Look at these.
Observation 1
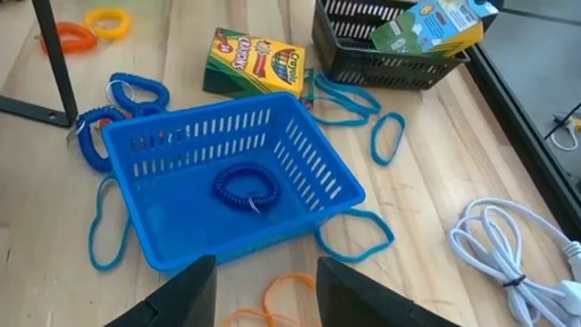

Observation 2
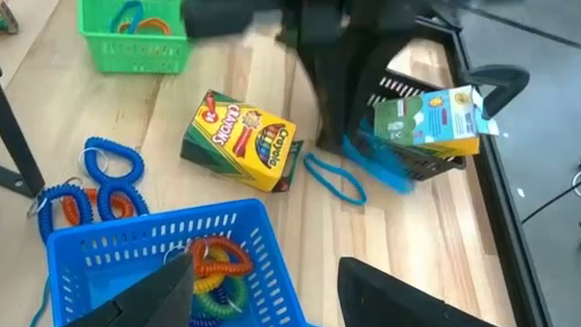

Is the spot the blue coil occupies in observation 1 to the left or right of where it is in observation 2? Right.
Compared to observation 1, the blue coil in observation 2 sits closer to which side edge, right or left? Left.
